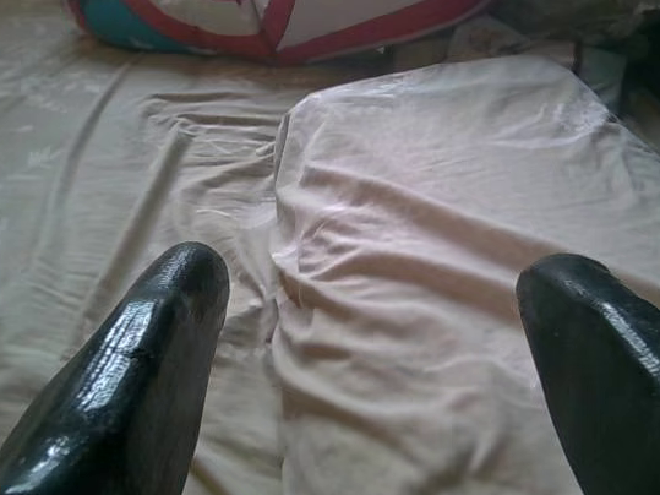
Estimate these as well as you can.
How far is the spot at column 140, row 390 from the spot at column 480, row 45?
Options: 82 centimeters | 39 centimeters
82 centimeters
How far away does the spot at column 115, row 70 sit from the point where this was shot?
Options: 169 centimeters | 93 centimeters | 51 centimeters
93 centimeters
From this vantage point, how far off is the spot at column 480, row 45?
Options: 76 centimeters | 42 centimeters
76 centimeters
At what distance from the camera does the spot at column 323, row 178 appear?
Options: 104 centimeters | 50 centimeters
50 centimeters
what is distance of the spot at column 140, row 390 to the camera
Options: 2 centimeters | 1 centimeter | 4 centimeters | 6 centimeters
6 centimeters
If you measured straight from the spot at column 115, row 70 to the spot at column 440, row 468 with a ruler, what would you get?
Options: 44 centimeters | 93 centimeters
93 centimeters
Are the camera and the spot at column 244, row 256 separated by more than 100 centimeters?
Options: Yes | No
No
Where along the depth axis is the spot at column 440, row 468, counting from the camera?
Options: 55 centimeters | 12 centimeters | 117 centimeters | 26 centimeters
26 centimeters
